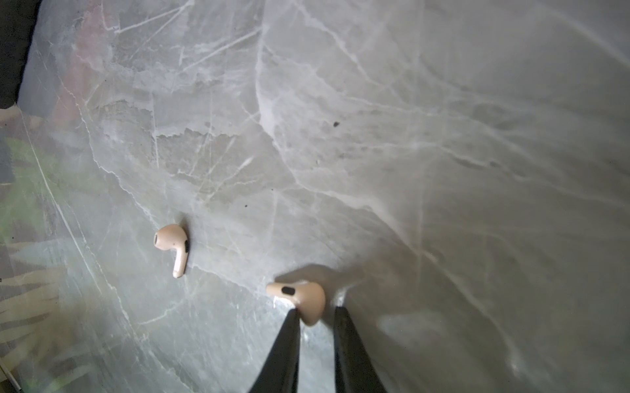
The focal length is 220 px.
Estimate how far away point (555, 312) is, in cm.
6.7
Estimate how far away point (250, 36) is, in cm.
11.7
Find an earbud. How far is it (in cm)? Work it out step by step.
Position in the image: (171, 239)
Opposite edges: (163, 227), (185, 264)
Apparent span = sqrt((185 - 163)**2 + (264 - 227)**2) = 43 px
Physical span ~ 2.6 cm
Depth = focal length * physical span / apparent span = 220 * 2.6 / 43 = 13.3 cm
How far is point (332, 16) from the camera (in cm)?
9.6
